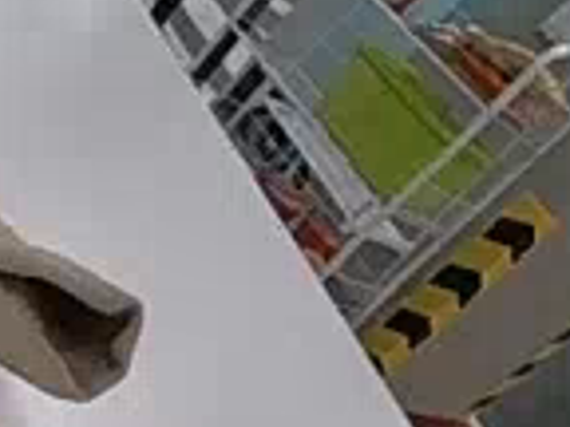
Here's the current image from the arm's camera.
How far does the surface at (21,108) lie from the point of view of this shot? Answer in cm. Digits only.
57.4
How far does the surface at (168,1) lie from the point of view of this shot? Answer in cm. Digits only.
264.7
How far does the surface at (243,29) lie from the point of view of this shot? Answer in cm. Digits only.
218.8
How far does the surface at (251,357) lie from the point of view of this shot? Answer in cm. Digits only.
54.0
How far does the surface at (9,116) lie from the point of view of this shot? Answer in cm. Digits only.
55.2
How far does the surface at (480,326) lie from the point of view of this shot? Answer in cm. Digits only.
264.8
